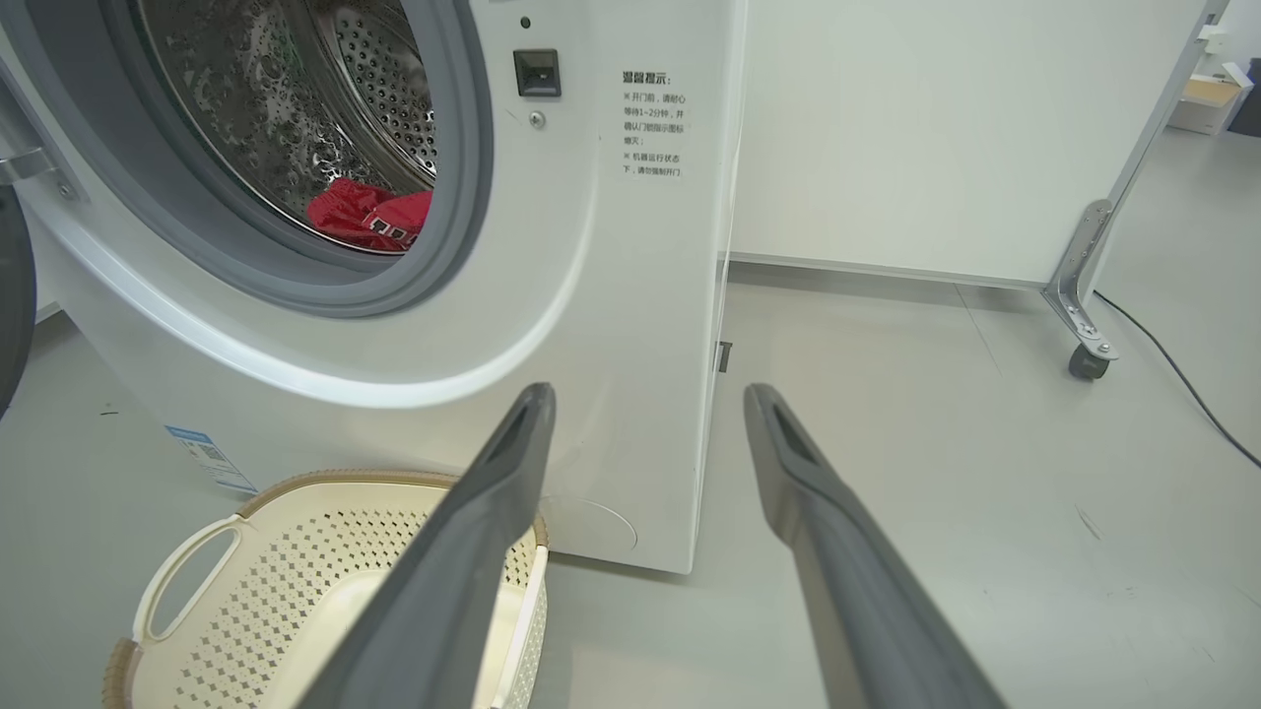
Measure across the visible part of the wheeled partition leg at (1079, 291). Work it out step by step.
Actual span ≈ 23.6 cm
Opposite edges: (1077, 226), (1082, 378)
Apparent span = sqrt((1082 - 1077)^2 + (378 - 226)^2) = 152 px
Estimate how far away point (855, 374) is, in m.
0.720
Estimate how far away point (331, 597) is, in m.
0.462
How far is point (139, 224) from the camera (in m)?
0.340
